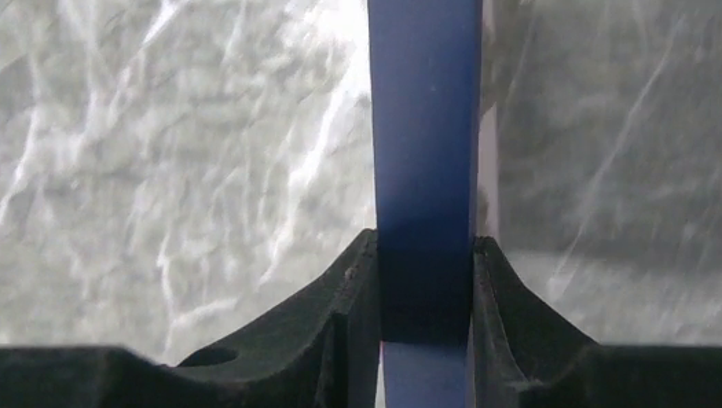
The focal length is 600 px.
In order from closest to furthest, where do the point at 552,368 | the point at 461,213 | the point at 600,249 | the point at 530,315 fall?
the point at 552,368, the point at 530,315, the point at 461,213, the point at 600,249

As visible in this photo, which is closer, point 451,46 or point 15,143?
point 451,46

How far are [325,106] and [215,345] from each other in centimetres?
8.8

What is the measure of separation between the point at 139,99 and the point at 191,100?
0.02m

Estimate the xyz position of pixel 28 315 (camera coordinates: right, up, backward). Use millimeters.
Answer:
(-120, -40, -240)

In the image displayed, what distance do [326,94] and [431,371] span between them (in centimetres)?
7.4

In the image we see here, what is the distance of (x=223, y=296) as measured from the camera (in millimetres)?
200

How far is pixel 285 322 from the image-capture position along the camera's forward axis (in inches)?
3.62

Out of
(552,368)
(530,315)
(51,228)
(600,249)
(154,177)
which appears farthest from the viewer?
(51,228)

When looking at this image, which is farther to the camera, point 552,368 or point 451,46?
point 451,46

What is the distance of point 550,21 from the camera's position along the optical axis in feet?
0.42

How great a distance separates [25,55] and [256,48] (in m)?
0.08

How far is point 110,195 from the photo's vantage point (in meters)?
0.20

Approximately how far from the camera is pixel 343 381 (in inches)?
3.51

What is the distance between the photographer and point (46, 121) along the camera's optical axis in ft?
0.65

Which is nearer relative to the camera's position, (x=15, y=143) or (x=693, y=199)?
(x=693, y=199)

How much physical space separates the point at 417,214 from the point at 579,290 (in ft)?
0.20

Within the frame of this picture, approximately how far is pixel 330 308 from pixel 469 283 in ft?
0.14

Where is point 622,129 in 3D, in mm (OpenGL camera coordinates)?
(61, 17, -131)

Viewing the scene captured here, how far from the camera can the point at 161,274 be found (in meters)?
0.21

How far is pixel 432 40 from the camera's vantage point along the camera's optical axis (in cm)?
10.1

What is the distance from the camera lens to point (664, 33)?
0.393 feet

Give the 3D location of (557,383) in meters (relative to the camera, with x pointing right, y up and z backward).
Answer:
(0.013, -0.012, -0.040)
